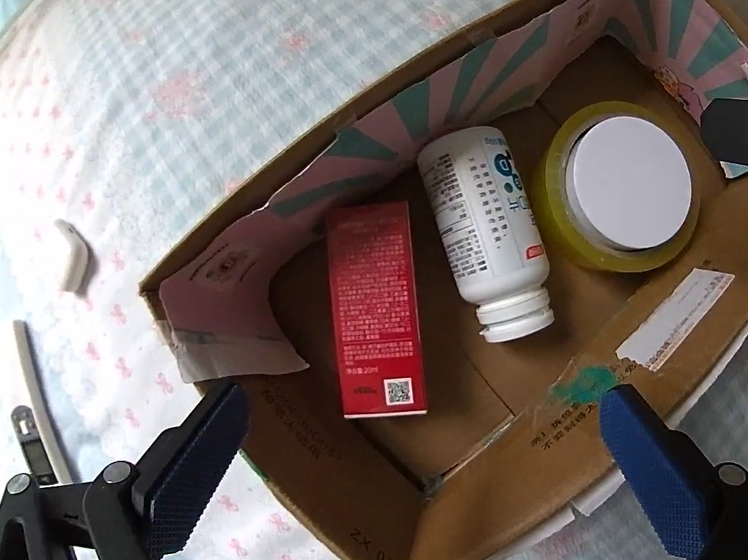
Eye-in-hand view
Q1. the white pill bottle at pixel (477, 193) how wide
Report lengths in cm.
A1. 4.5 cm

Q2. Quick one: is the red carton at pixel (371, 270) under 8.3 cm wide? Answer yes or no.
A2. Yes

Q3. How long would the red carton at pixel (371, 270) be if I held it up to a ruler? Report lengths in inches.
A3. 4.1 in

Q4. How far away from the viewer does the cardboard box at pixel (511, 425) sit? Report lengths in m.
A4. 0.213 m

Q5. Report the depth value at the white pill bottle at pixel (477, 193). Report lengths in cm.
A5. 19.6 cm

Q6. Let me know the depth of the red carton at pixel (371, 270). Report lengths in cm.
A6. 19.7 cm

